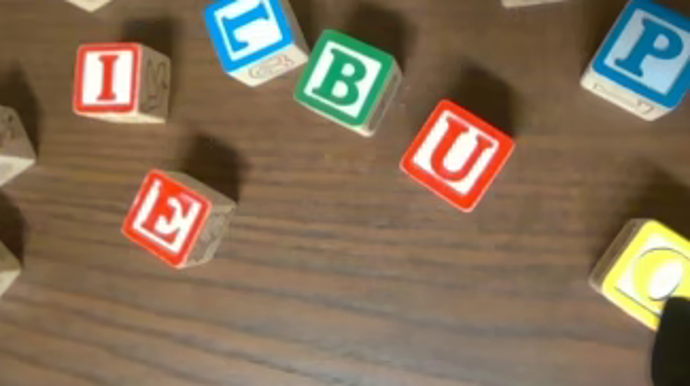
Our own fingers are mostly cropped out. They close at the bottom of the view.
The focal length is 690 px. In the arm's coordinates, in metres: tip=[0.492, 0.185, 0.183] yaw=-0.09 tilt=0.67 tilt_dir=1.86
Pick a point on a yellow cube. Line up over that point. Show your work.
Yellow cube: at (652, 268)
Spot straight below the gripper: (418, 301)
Offset right in the picture ≈ 0.079 m
Offset up in the picture ≈ 0.014 m
Picture right, in the arm's axes = (cos(yaw), sin(yaw)) = (cos(-0.09), sin(-0.09)) = (0.996, -0.090)
Picture up, in the arm's axes = (-sin(yaw), cos(yaw)) = (0.090, 0.996)
Move = offset right × picture right + offset up × picture up = 0.079 × (0.996, -0.090) + 0.014 × (0.090, 0.996) = (0.080, 0.007) m
Target = tip + move = (0.492, 0.185) + (0.080, 0.007) = (0.572, 0.192) m
Length of the move = √(0.080² + 0.007²) = 0.080 m
Lined up to begin with (within 0.02 m)? 0.080 ≥ 0.02, so no
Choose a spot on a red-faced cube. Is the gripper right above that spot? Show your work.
Red-faced cube: at (457, 153)
Spot straight below the gripper: (418, 301)
Offset right in the picture ≈ 0.018 m
Offset up in the picture ≈ 0.053 m
Picture right, in the arm's axes = (cos(yaw), sin(yaw)) = (cos(-0.09), sin(-0.09)) = (0.996, -0.090)
Picture up, in the arm's axes = (-sin(yaw), cos(yaw)) = (0.090, 0.996)
Move = offset right × picture right + offset up × picture up = 0.018 × (0.996, -0.090) + 0.053 × (0.090, 0.996) = (0.023, 0.051) m
Target = tip + move = (0.492, 0.185) + (0.023, 0.051) = (0.515, 0.236) m
Length of the move = √(0.023² + 0.051²) = 0.056 m
Lined up (within 0.02 m)? 0.056 ≥ 0.02, so no
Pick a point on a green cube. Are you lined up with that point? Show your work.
Green cube: at (349, 79)
Spot straight below the gripper: (418, 301)
Offset right in the picture ≈ -0.020 m
Offset up in the picture ≈ 0.083 m
Picture right, in the arm's axes = (cos(yaw), sin(yaw)) = (cos(-0.09), sin(-0.09)) = (0.996, -0.090)
Picture up, in the arm's axes = (-sin(yaw), cos(yaw)) = (0.090, 0.996)
Move = offset right × picture right + offset up × picture up = -0.020 × (0.996, -0.090) + 0.083 × (0.090, 0.996) = (-0.012, 0.084) m
Target = tip + move = (0.492, 0.185) + (-0.012, 0.084) = (0.480, 0.269) m
Length of the move = √((-0.012)² + 0.084²) = 0.085 m
Lined up (within 0.02 m)? 0.085 ≥ 0.02, so no
